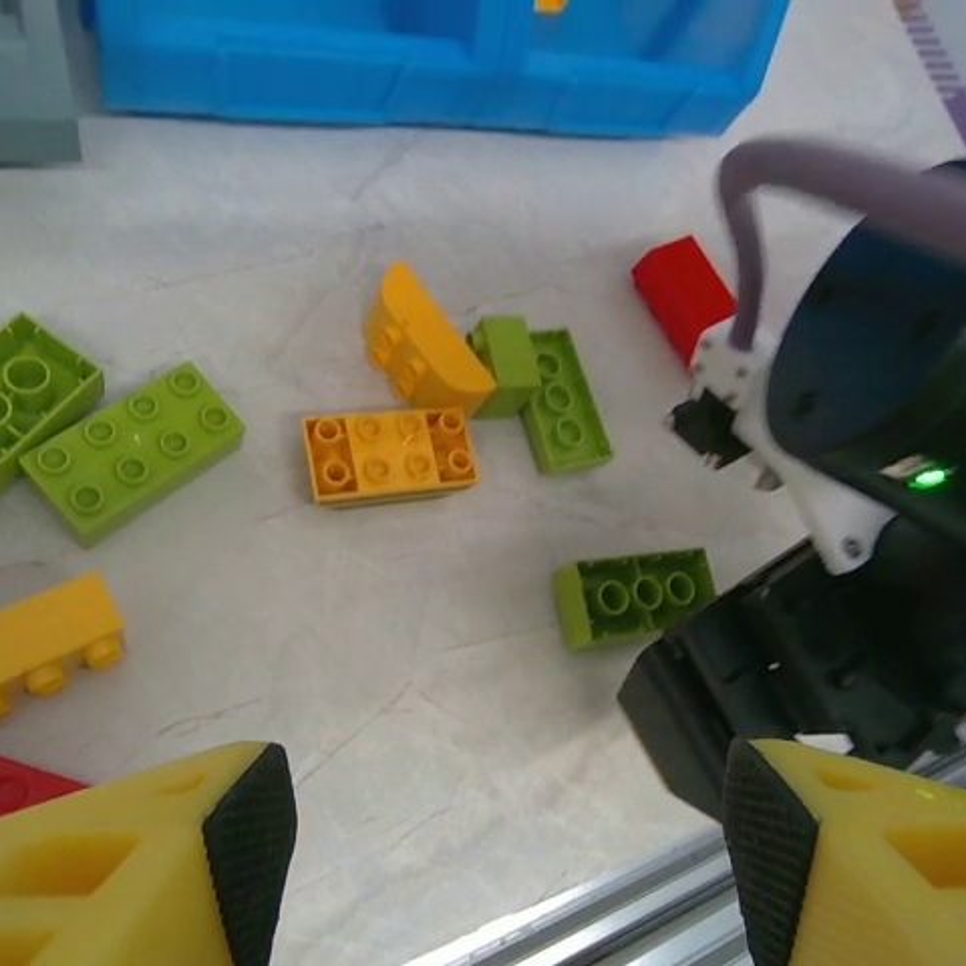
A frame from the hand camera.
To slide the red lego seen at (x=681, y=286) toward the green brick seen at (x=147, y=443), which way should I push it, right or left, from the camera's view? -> left
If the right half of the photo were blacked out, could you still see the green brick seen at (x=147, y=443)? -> yes
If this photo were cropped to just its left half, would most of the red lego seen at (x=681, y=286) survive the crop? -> no
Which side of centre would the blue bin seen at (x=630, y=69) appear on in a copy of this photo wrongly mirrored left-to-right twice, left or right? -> right
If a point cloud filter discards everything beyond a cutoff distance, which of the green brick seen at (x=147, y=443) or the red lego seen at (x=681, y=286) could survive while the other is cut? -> the green brick
